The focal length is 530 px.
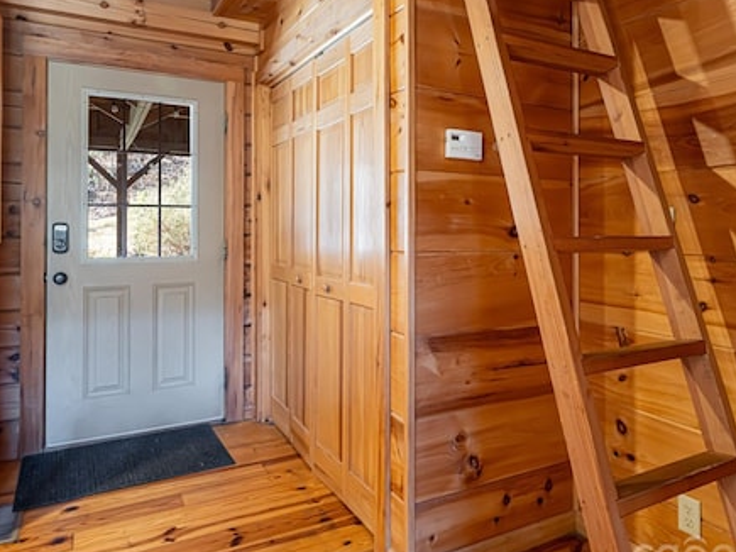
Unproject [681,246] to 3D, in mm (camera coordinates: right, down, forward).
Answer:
(1018, -98, 1677)

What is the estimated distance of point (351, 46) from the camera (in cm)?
217

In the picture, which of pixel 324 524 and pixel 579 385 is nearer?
pixel 579 385

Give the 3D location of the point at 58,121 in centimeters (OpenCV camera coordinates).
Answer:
(-162, -82, 281)

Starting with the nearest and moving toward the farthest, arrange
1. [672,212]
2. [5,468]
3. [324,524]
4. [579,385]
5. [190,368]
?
[579,385] < [672,212] < [324,524] < [5,468] < [190,368]

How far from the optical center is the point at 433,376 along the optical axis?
1791 millimetres

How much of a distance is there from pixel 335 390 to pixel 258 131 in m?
1.70

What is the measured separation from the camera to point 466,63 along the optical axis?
179 centimetres

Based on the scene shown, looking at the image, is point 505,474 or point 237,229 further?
point 237,229

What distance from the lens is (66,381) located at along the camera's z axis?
9.63 ft

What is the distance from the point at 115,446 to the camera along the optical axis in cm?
299

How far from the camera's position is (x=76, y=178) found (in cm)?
287

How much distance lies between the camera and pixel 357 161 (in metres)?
2.13

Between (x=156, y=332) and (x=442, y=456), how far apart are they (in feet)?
6.48

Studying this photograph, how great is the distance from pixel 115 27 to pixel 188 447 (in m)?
2.30

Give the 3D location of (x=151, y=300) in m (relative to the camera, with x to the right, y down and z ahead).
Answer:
(-1.22, 0.13, 3.09)

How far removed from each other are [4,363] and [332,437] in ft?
5.72

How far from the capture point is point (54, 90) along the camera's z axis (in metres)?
2.79

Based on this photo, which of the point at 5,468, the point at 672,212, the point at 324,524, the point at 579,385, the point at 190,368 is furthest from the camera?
the point at 190,368

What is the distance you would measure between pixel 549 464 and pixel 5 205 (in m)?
2.84

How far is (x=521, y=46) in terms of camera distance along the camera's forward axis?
4.90 feet

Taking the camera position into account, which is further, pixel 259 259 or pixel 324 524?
pixel 259 259

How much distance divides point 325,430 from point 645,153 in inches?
70.6
